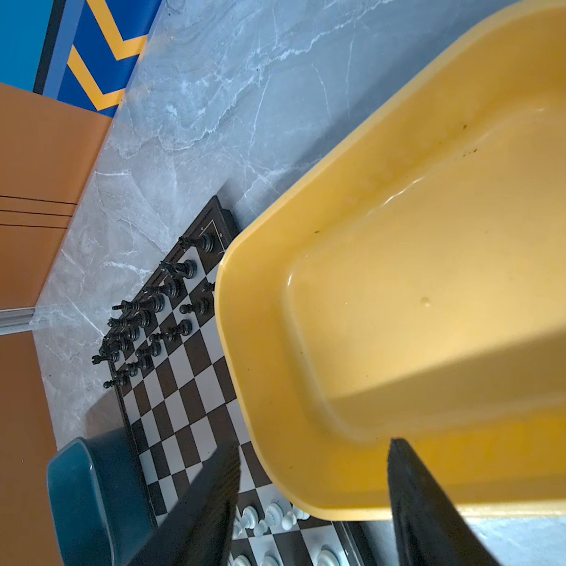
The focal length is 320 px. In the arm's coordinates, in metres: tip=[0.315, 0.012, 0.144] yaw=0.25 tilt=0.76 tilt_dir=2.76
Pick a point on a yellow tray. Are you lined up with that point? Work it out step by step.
Yellow tray: pixel (257, 235)
Going straight down, the gripper lands at: (435, 353)
Error right in the image ≈ -0.095 m
Error up in the image ≈ 0.070 m
Image right, in the arm's axes = (cos(yaw), sin(yaw)) = (cos(0.25), sin(0.25)) = (0.969, 0.247)
Image up, in the arm's axes = (-sin(yaw), cos(yaw)) = (-0.247, 0.969)
Move = error right × image right + error up × image up = -0.095 × (0.969, 0.247) + 0.070 × (-0.247, 0.969) = (-0.109, 0.044) m
Target = tip + move = (0.315, 0.012) + (-0.109, 0.044) = (0.206, 0.056) m
Length of the move = √((-0.109)² + 0.044²) = 0.118 m
Lined up (within 0.02 m)? 0.118 ≥ 0.02, so no
